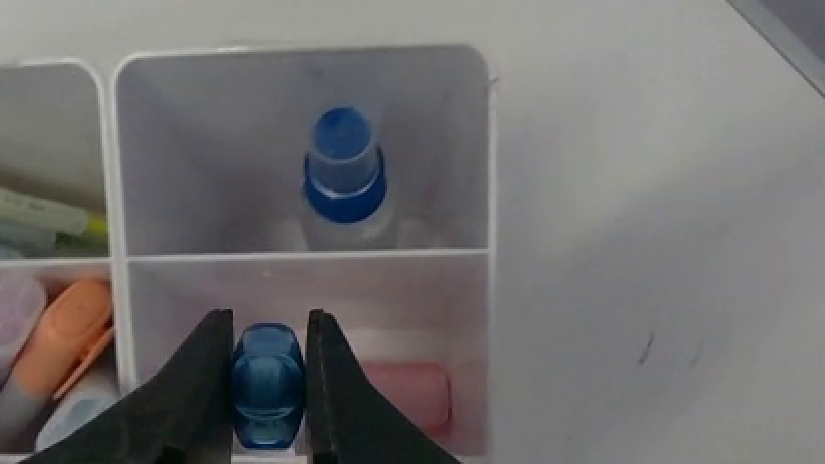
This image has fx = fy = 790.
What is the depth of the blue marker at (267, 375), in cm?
12.7
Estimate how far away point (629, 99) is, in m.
0.325
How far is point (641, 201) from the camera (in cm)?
31.2
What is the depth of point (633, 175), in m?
0.316
